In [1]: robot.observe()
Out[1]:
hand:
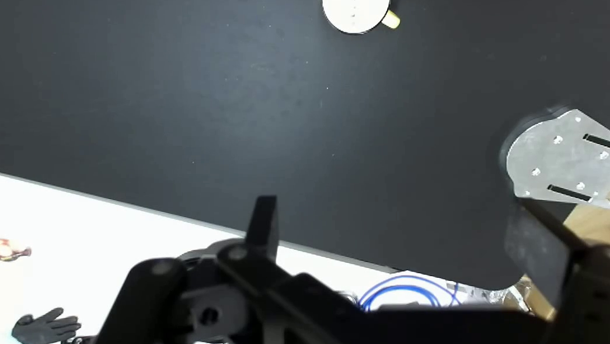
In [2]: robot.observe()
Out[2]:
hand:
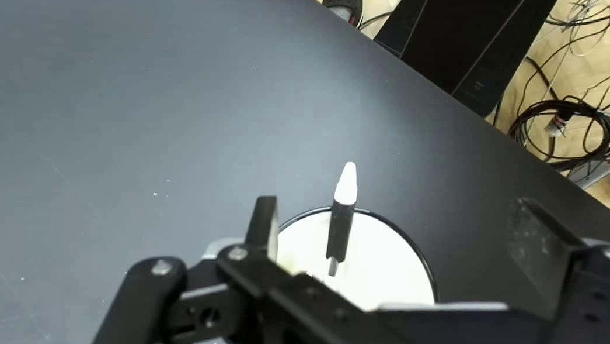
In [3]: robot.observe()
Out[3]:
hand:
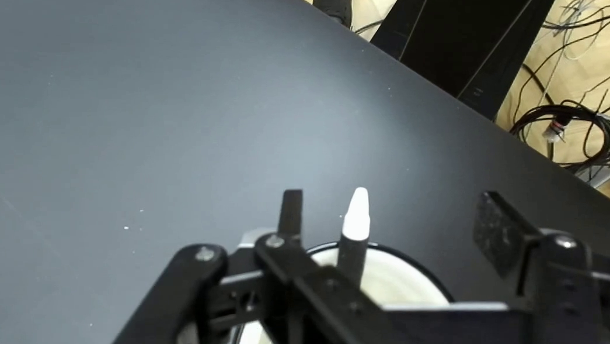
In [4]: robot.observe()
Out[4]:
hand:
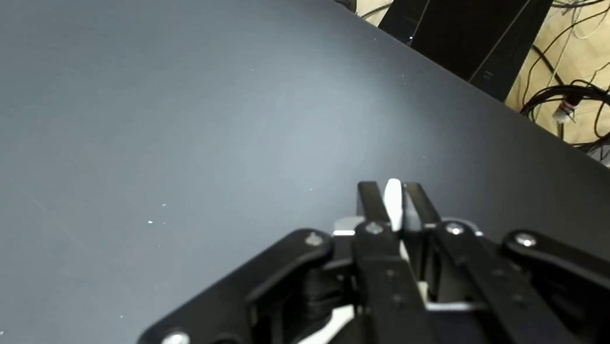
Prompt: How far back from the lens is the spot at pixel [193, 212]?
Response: Estimated at 0.272 m.

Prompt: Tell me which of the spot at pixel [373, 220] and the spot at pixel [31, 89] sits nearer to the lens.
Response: Looks like the spot at pixel [373, 220].

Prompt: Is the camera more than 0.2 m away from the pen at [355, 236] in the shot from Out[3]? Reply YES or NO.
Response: NO.

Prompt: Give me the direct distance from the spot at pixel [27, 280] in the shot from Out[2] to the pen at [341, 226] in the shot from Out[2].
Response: 0.215 m

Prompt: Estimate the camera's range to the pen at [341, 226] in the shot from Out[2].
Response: Maybe 0.210 m.

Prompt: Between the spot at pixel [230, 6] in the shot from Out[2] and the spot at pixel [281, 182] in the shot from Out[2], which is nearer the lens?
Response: Looks like the spot at pixel [281, 182] in the shot from Out[2].

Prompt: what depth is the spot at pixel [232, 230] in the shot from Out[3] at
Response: Roughly 0.266 m from the viewpoint.

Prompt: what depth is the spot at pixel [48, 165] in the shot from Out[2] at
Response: Somewhere near 0.310 m.

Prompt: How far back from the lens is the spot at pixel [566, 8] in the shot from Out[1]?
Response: About 0.666 m from the camera.

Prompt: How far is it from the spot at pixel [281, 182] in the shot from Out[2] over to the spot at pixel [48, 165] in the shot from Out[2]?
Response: approx 0.166 m

